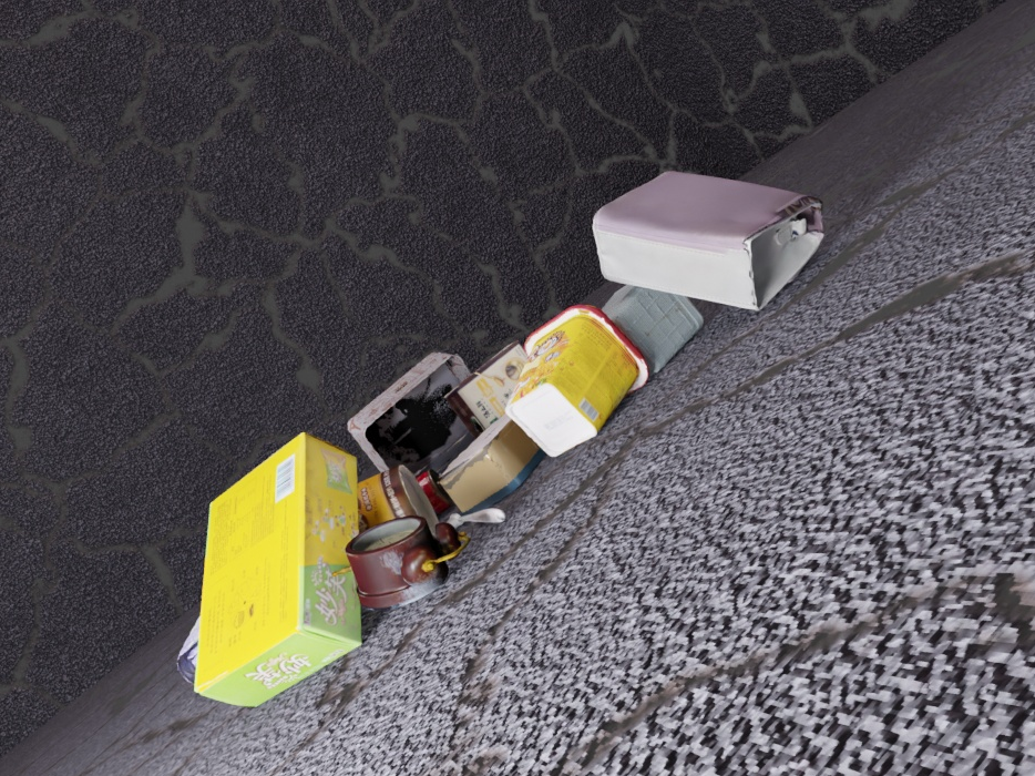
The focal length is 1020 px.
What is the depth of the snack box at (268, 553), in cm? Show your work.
Edges: (294, 437), (273, 697)
Actual size ~ 24.4 cm
Apparent size = sqrt((294 - 273)**2 + (697 - 437)**2) = 261 px
Depth = focal length * actual size / apparent size = 1020 * 24.4 / 261 = 95.4 cm
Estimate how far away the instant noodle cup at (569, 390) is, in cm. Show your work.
Edges: (618, 328), (520, 427)
Actual size ~ 14.5 cm
Apparent size = sqrt((618 - 520)**2 + (427 - 328)**2) = 139 px
Depth = focal length * actual size / apparent size = 1020 * 14.5 / 139 = 106.4 cm
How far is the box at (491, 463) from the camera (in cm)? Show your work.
Edges: (454, 504), (528, 436)
Actual size ~ 11.0 cm
Apparent size = sqrt((528 - 454)**2 + (504 - 436)**2) = 100 px
Depth = focal length * actual size / apparent size = 1020 * 11.0 / 100 = 112.2 cm
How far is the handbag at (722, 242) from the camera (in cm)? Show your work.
Edges: (595, 212), (811, 258)
Actual size ~ 23.1 cm
Apparent size = sqrt((811 - 595)**2 + (258 - 212)**2) = 221 px
Depth = focal length * actual size / apparent size = 1020 * 23.1 / 221 = 106.6 cm
